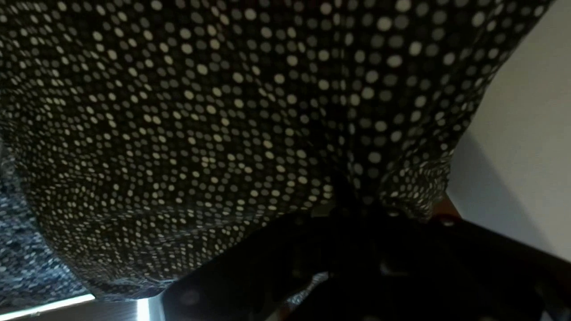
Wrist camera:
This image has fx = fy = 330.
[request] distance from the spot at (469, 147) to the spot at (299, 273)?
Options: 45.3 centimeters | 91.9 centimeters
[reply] 45.3 centimeters
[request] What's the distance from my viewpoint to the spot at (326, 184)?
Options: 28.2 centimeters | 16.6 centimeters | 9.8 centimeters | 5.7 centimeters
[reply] 16.6 centimeters
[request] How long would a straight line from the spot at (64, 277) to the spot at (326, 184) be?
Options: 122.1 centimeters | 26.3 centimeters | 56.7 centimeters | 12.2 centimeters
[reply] 122.1 centimeters
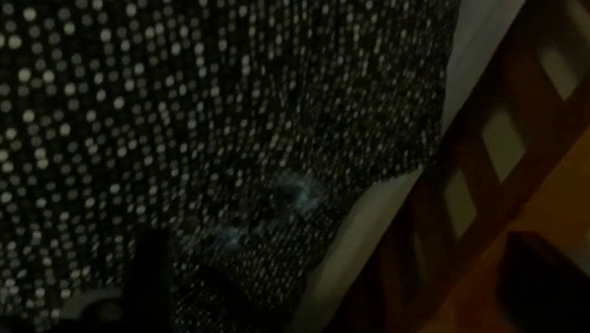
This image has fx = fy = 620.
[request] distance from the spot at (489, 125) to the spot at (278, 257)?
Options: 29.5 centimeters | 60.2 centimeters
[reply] 29.5 centimeters
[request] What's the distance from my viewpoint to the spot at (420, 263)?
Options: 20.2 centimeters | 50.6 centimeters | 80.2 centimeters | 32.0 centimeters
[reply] 80.2 centimeters
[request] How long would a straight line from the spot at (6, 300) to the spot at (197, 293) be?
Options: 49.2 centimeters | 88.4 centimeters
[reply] 49.2 centimeters
